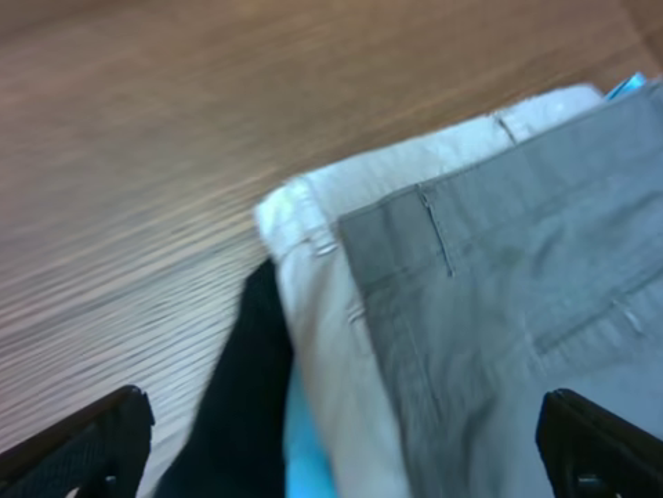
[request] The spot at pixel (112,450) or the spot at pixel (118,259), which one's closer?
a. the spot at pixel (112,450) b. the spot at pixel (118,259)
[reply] a. the spot at pixel (112,450)
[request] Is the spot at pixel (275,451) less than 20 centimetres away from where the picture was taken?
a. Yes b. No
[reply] b. No
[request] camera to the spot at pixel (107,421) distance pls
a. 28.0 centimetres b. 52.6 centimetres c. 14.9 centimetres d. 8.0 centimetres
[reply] d. 8.0 centimetres
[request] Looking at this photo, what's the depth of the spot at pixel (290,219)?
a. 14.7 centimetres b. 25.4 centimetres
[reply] b. 25.4 centimetres
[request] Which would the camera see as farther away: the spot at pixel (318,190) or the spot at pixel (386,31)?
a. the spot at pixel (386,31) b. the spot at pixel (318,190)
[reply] a. the spot at pixel (386,31)
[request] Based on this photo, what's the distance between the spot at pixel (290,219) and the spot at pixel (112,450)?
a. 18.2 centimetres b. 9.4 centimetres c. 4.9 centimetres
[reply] a. 18.2 centimetres
